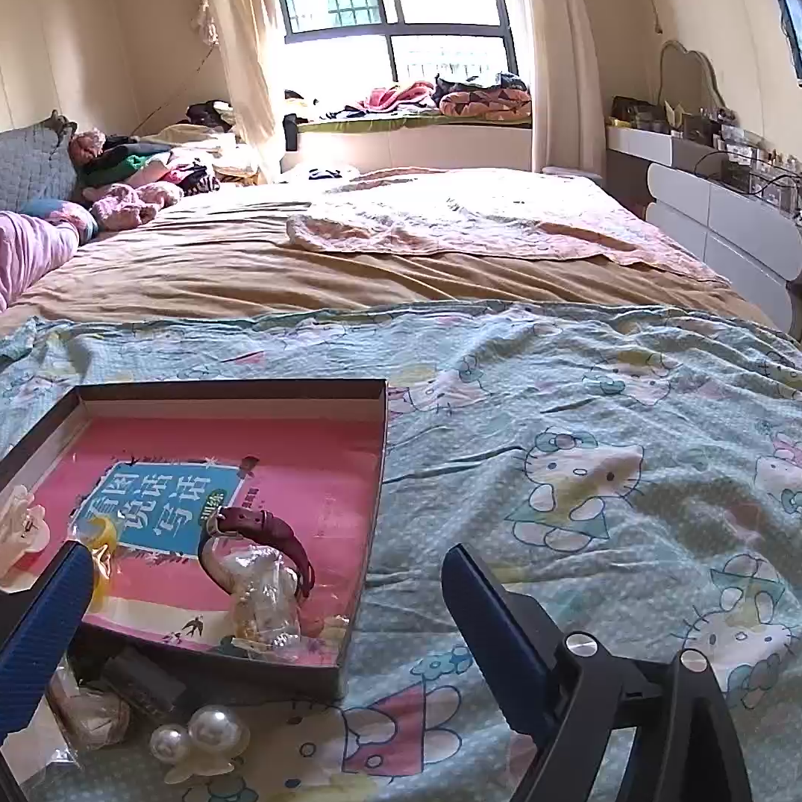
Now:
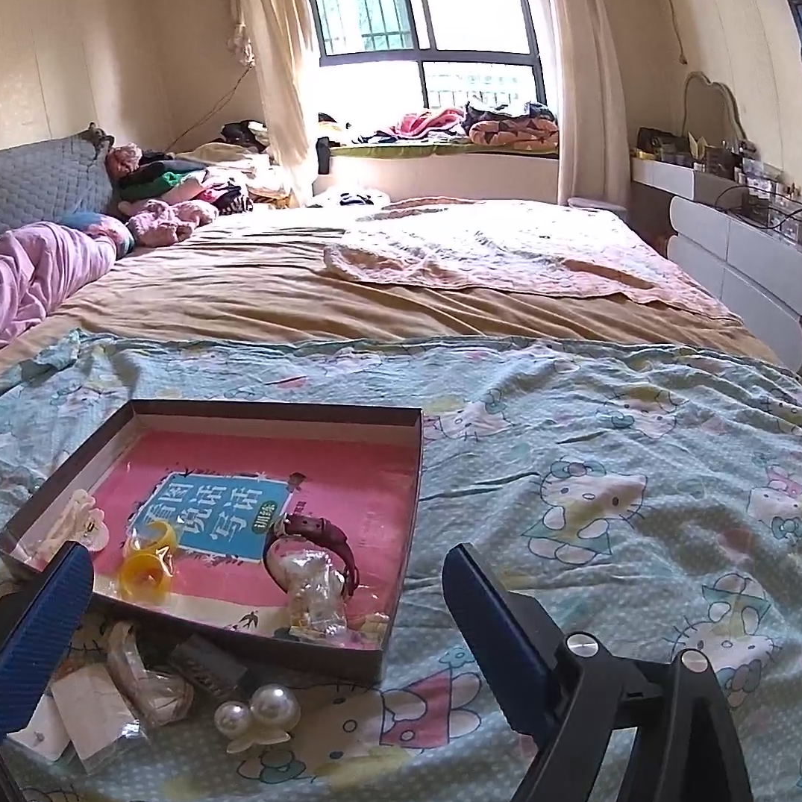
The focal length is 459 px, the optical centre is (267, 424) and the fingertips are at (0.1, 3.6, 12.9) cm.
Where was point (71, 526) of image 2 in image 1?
[8, 526]
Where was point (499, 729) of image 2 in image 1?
[483, 753]
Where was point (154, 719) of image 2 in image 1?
[88, 742]
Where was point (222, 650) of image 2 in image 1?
[158, 665]
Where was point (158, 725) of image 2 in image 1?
[93, 749]
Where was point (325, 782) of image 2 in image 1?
out of view
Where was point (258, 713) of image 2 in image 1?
[197, 739]
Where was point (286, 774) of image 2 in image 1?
out of view
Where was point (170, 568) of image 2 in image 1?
[108, 569]
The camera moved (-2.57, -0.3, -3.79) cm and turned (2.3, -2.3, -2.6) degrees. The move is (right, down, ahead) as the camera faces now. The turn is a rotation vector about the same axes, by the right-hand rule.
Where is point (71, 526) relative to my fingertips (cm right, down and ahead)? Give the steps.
In image 1: (8, 526)
Lens distortion: too large to triangulate
Estimated depth: about 33.3 cm
Right of the camera: about -15.5 cm
Down from the camera: about 8.1 cm
From the fingertips = (right, down, depth) - fingertips = (-15.5, 8.1, 33.3) - (0.1, 3.6, 12.9) = (-15.6, 4.5, 20.4) cm
Would closing now pinch that exact spot? no
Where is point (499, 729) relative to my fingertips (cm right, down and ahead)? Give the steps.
In image 1: (483, 753)
Lens distortion: too large to triangulate
Estimated depth: about 17.1 cm
Right of the camera: about 11.7 cm
Down from the camera: about 15.4 cm
From the fingertips = (right, down, depth) - fingertips = (11.7, 15.4, 17.1) - (0.1, 3.6, 12.9) = (11.6, 11.8, 4.2) cm
Would closing now pinch that exact spot? no
